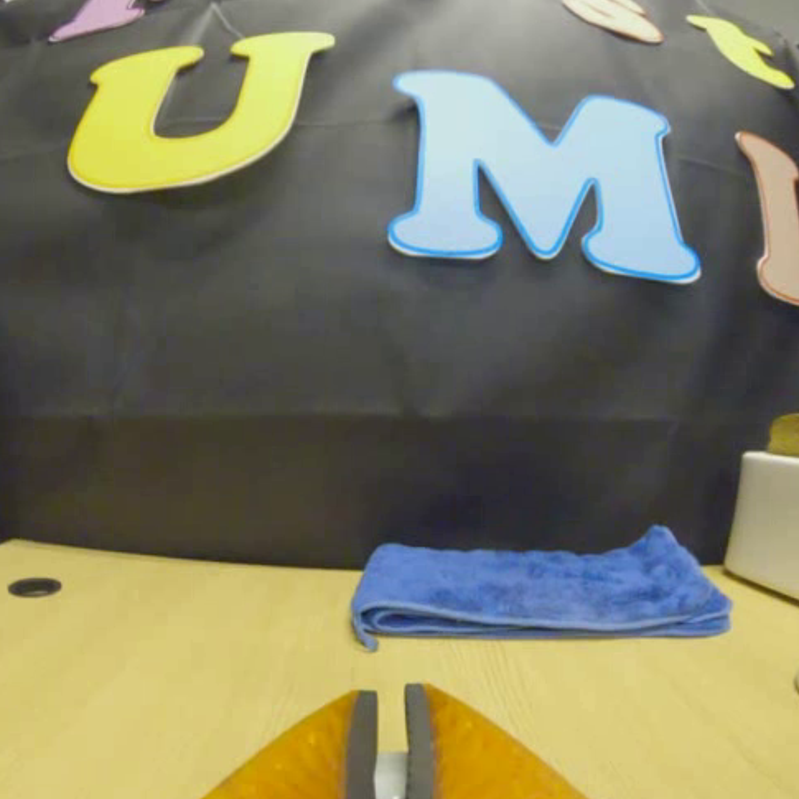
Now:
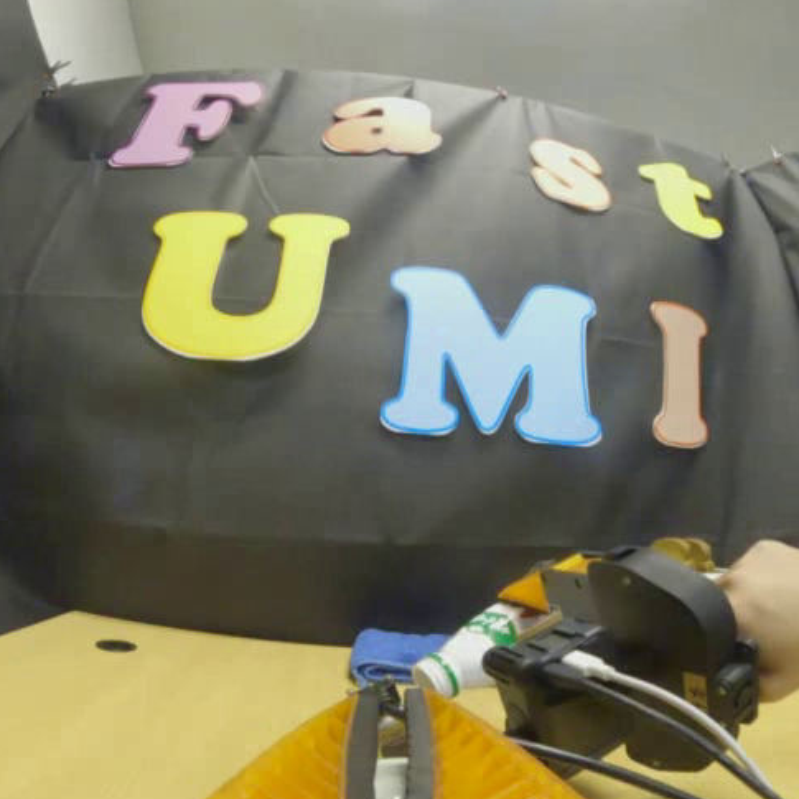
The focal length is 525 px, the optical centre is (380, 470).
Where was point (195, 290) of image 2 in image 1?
[135, 122]
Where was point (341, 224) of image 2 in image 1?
[324, 38]
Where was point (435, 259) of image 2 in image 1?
[452, 65]
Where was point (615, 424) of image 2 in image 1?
[715, 258]
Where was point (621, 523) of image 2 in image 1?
[727, 393]
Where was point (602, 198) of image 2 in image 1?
[651, 32]
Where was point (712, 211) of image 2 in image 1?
[777, 66]
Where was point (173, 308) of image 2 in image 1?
[107, 144]
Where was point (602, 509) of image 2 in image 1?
[705, 372]
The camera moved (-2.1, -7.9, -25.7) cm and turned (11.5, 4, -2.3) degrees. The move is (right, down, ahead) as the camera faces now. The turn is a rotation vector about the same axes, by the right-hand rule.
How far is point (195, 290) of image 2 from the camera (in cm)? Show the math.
Match in image 1: (135, 122)
Lens distortion: too large to triangulate
Depth by eye ≈ 82.8 cm
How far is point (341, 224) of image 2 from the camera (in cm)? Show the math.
Match in image 1: (324, 38)
Lens distortion: too large to triangulate
Depth by eye ≈ 88.0 cm
